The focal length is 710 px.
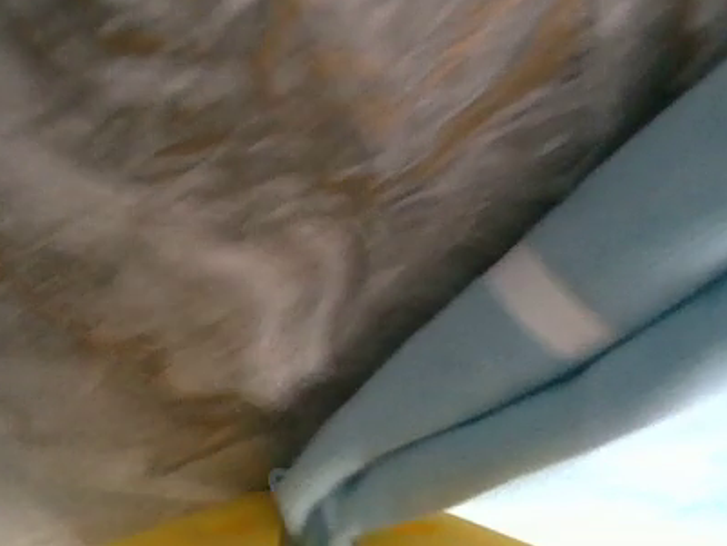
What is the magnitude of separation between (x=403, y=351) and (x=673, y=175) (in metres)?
0.03

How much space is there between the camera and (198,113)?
46 mm

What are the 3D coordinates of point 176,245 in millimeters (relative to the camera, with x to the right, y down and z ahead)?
(-14, -2, 54)

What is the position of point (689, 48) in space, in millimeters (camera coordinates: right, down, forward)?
(27, -19, 61)

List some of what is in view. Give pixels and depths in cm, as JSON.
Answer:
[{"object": "sky-blue t-shirt", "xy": [662, 314], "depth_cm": 6.2}]

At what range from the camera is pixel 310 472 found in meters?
0.08

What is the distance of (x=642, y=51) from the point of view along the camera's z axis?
0.06 metres

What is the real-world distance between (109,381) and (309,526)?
0.097 ft

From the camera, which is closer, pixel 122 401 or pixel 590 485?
pixel 122 401

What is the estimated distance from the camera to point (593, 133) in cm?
6.4

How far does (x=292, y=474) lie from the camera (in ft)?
0.26

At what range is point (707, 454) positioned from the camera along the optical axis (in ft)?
0.35

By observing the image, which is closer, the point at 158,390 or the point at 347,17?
the point at 347,17

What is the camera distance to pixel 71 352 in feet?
0.19

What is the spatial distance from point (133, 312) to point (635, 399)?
43 millimetres

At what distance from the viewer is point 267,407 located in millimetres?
75

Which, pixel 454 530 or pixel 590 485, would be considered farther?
pixel 590 485

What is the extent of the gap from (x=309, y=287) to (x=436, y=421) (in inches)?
0.74
